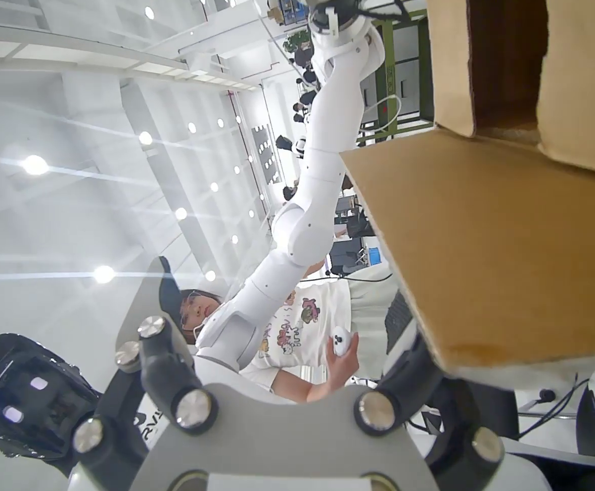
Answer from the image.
**Question:** Give me the depth of pixel (437,403).
**Answer:** About 77 millimeters.

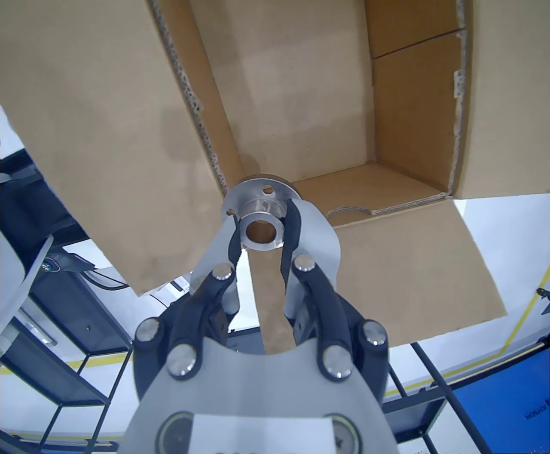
**Question:** Give me the depth of pixel (352,38).
**Answer:** About 261 millimeters.

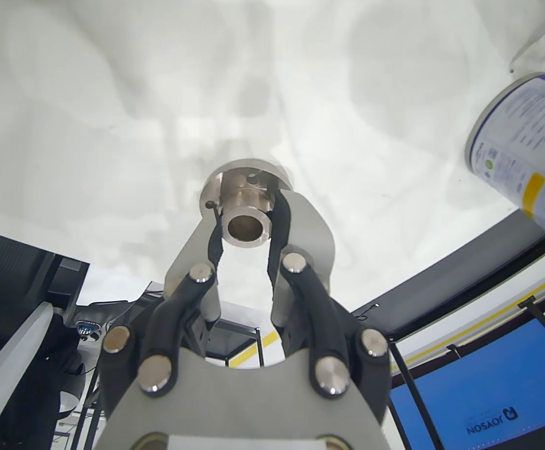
**Question:** Give me the depth of pixel (87,127).
**Answer:** About 101 millimeters.

